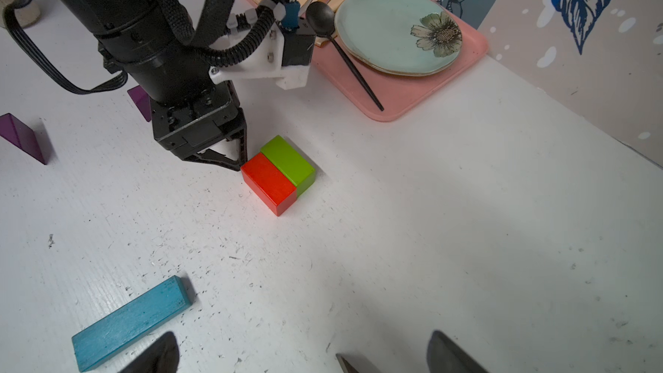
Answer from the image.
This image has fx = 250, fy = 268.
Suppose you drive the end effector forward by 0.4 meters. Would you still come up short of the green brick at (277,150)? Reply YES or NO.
NO
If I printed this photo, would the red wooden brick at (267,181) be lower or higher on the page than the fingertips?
higher
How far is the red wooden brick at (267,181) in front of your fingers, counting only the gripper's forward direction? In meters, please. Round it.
about 0.18 meters
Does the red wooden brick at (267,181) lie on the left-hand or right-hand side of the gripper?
left
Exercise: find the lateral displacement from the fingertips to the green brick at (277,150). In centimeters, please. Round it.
3 centimeters left
